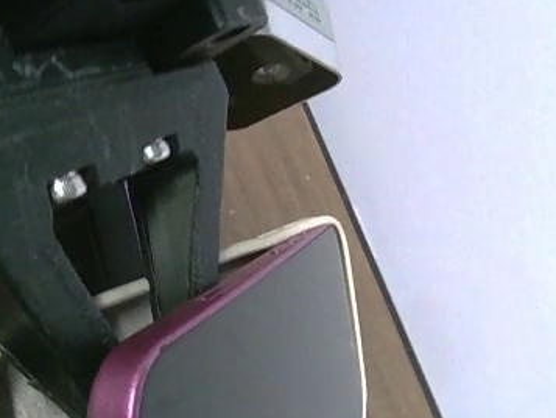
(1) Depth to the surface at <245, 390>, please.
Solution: about 10.6 centimeters
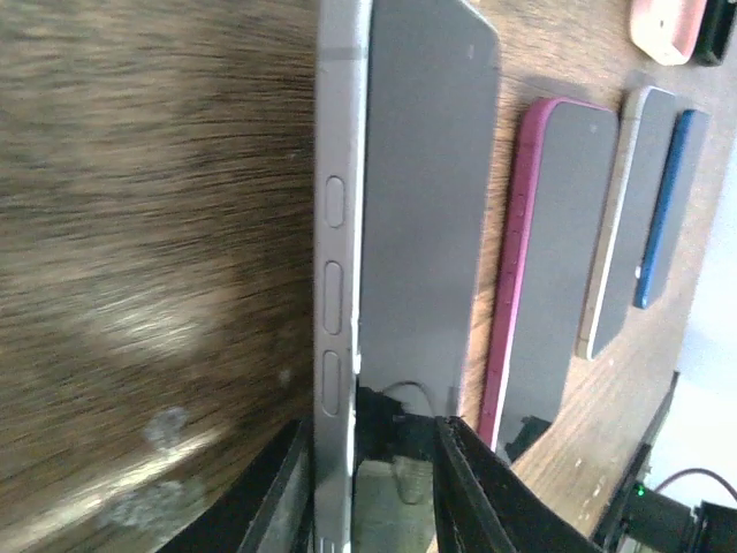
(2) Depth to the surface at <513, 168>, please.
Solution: about 14.9 centimeters
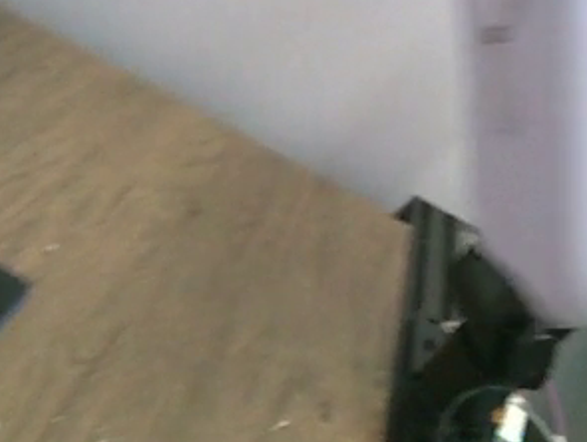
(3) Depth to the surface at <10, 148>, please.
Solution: about 61.1 centimeters
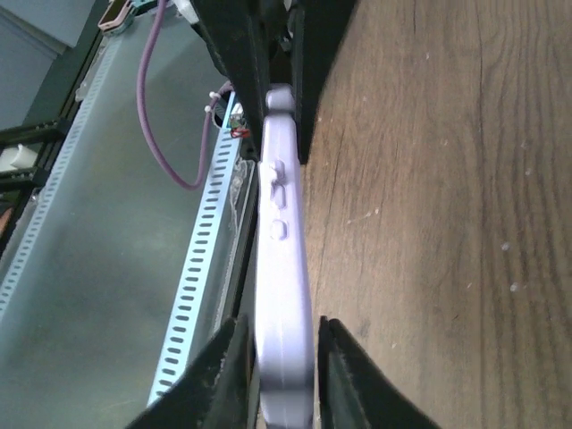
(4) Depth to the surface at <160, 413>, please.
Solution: about 5.2 centimeters
